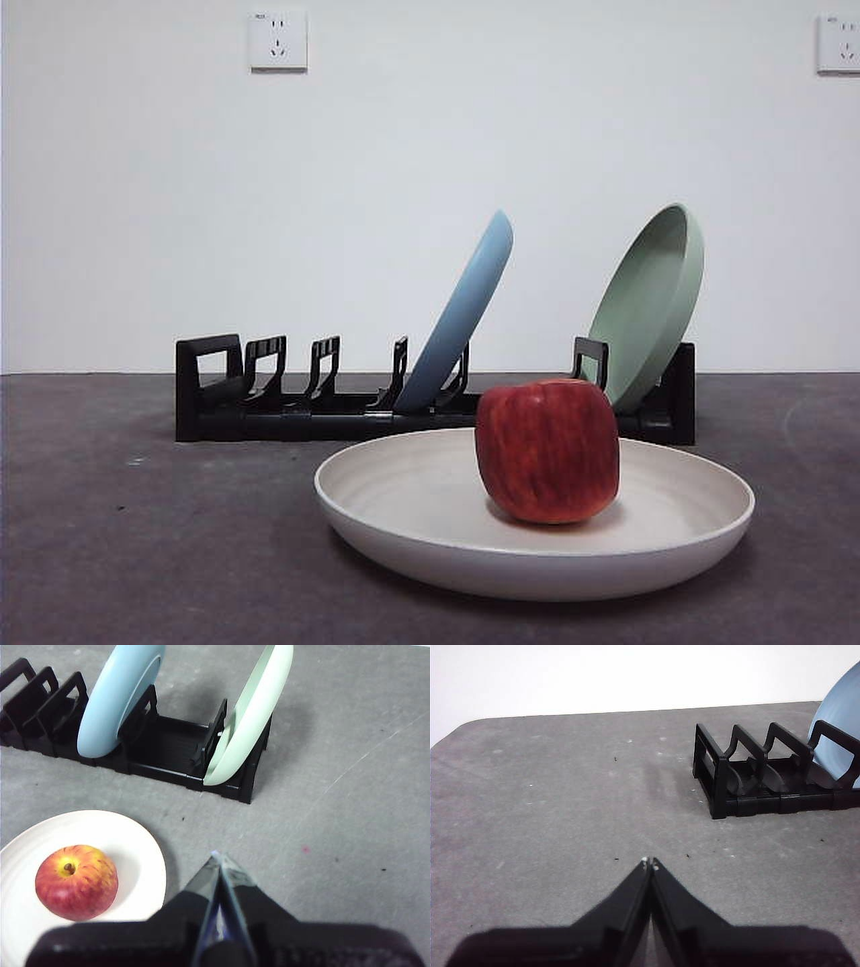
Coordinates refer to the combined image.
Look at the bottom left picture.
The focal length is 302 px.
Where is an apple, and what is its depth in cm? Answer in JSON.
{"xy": [76, 881], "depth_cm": 27.3}
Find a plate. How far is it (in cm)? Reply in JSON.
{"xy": [135, 860], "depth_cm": 35.2}
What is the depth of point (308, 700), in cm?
53.0
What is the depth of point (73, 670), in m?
0.576
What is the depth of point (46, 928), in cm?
30.9
